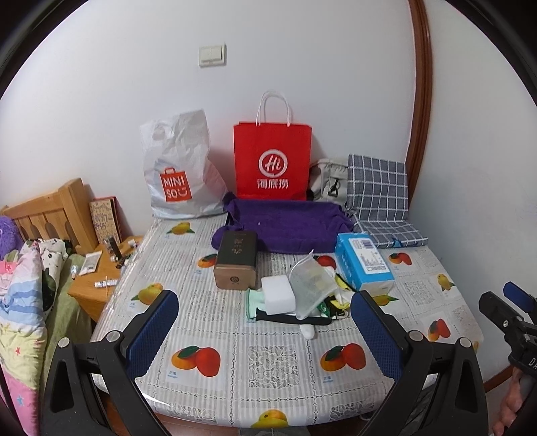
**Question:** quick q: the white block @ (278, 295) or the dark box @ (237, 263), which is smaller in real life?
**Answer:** The white block.

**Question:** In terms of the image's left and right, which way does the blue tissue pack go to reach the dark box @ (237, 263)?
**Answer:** Left.

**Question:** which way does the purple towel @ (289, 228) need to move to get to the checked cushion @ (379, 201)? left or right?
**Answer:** Right.

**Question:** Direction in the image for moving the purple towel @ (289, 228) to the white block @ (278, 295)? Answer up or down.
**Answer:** Down.

